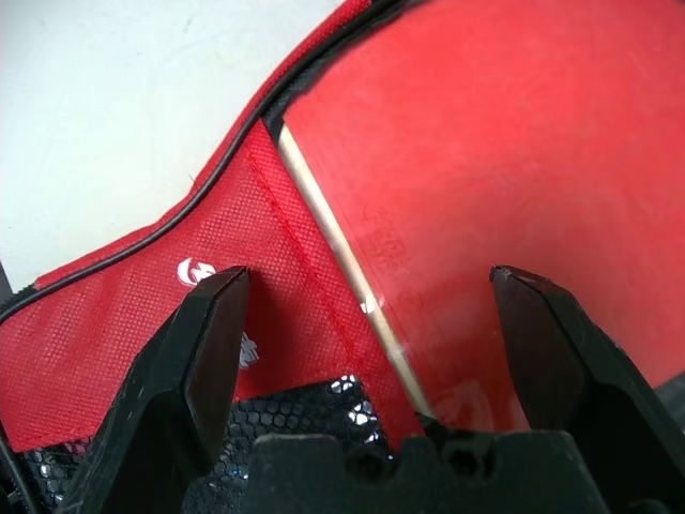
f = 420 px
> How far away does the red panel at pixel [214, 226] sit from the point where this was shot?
140 mm.
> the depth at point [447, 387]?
128 mm.
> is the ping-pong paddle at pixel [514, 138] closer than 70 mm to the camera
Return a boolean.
False
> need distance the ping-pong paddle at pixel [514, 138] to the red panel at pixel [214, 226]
101 mm.
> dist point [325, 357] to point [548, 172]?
90 mm.
